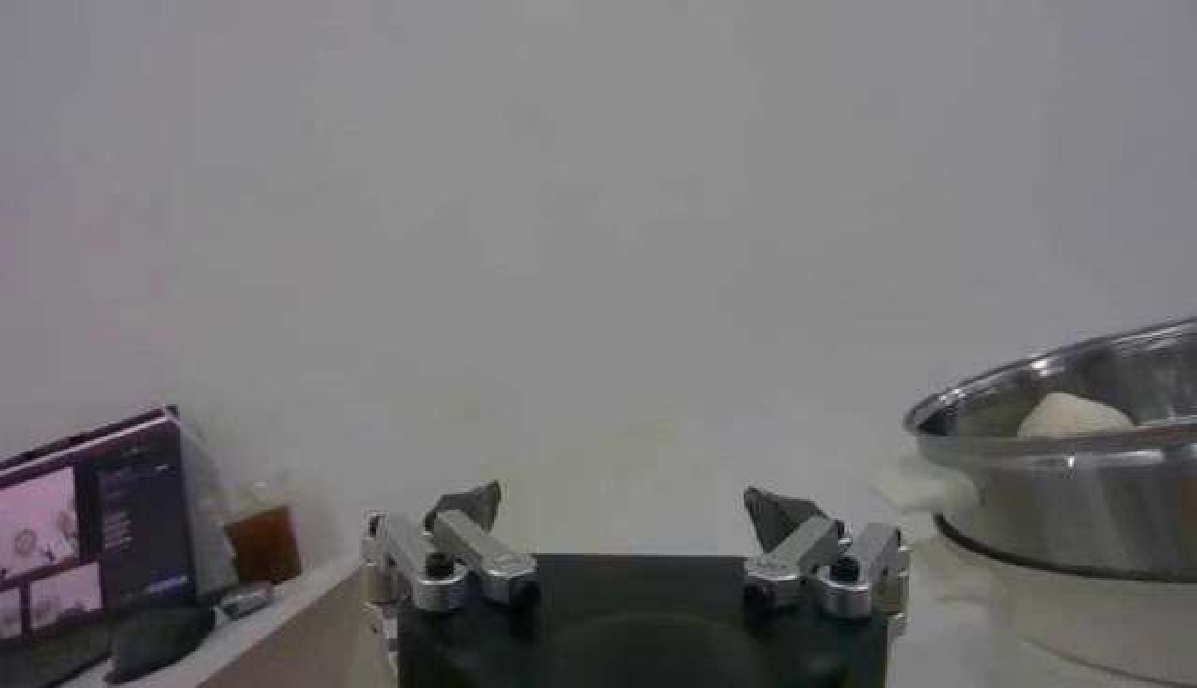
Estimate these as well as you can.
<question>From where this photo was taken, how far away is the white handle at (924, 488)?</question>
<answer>39.0 centimeters</answer>
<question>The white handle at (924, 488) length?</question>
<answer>6.3 centimeters</answer>
